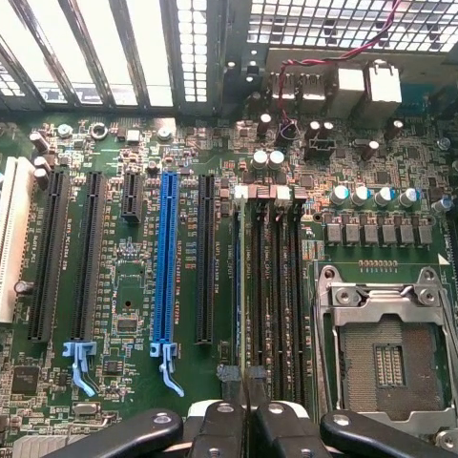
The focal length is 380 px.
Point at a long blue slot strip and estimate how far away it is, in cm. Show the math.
Pixel: (161, 347)
Opposite edges: (161, 176), (167, 385)
Span in the image = sqrt((167 - 161)^2 + (385 - 176)^2) = 209 px
True span: about 10.8 cm
Distance from the camera = focal length * true span / span in the image = 380 * 10.8 / 209 = 19.6 cm
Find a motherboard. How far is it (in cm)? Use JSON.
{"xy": [161, 261], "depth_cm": 19.7}
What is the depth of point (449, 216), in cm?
21.7
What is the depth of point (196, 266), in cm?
20.4
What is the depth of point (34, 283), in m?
0.189
